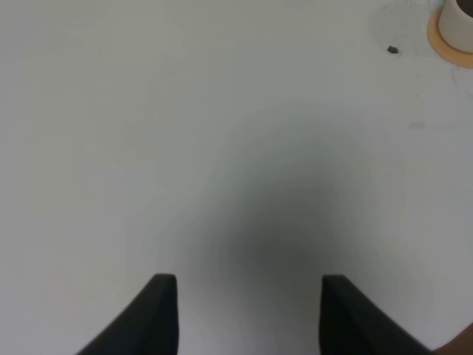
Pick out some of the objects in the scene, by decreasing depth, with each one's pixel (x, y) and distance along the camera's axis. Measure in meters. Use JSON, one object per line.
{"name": "round wooden coaster", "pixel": [455, 56], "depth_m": 0.349}
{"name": "white cup", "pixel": [455, 26], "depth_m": 0.334}

